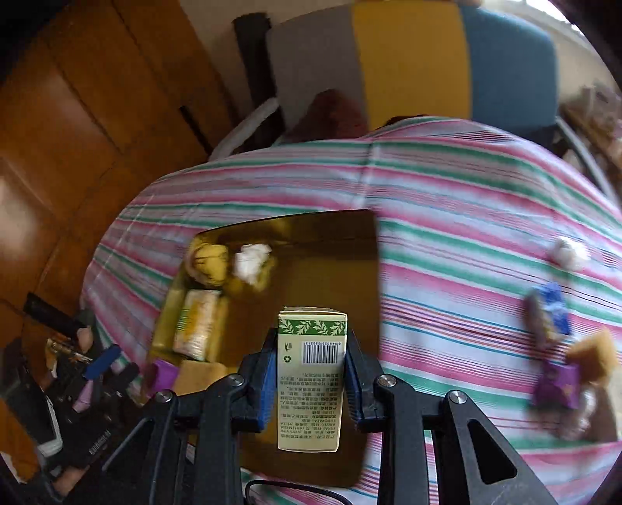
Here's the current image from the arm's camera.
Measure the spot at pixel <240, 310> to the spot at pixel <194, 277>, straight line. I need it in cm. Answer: 8.5 centimeters.
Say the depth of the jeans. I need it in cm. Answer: Not visible.
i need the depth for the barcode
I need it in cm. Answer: 10.1 centimeters.
